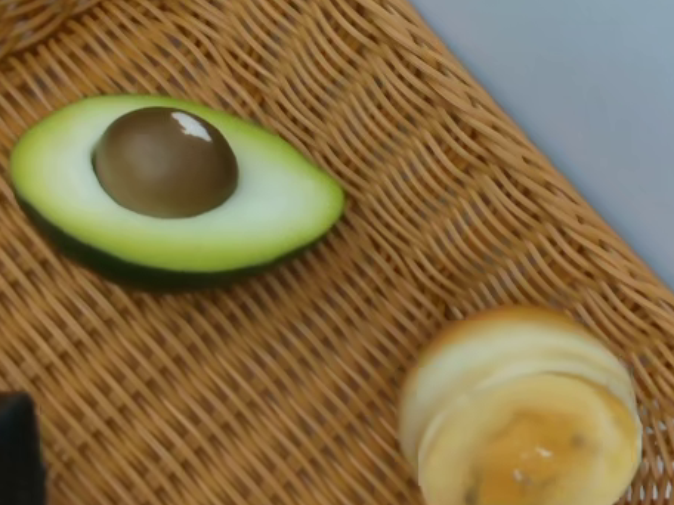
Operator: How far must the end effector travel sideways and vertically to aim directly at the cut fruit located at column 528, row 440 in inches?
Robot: Pointing the fingers straight at the cut fruit located at column 528, row 440 calls for a shift of 1.5 in to the right and 2.8 in down.
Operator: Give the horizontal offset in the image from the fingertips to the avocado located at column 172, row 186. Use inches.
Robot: The left-right offset of the avocado located at column 172, row 186 with respect to the end effector is 2.2 in to the left.
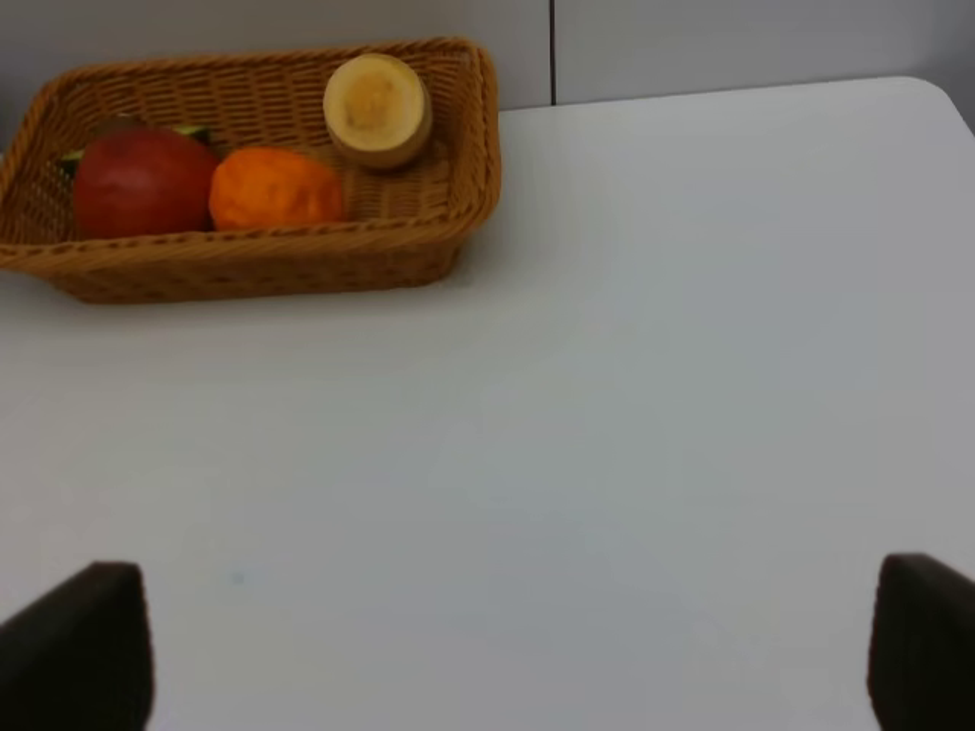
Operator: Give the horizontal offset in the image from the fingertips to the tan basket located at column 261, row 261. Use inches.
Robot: The left-right offset of the tan basket with respect to the end effector is 4.8 in to the left.
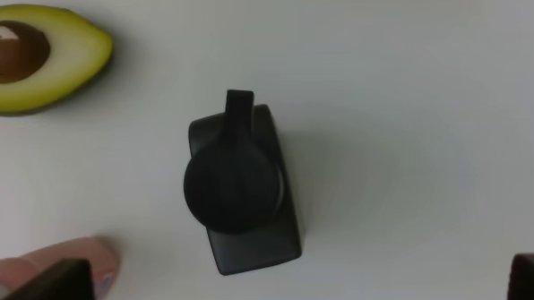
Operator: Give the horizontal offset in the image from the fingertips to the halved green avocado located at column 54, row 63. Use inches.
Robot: The left-right offset of the halved green avocado located at column 54, row 63 with respect to the end effector is 4.9 in to the left.
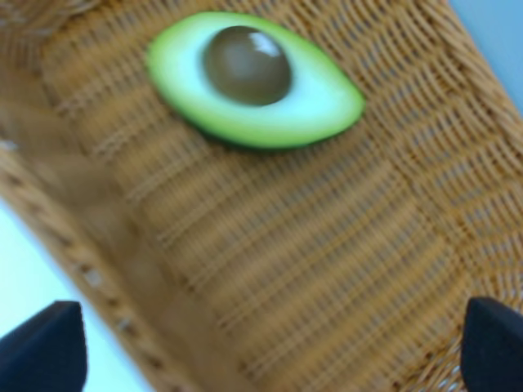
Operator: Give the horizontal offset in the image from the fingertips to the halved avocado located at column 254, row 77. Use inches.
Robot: The left-right offset of the halved avocado located at column 254, row 77 with respect to the end effector is 0.3 in to the left.
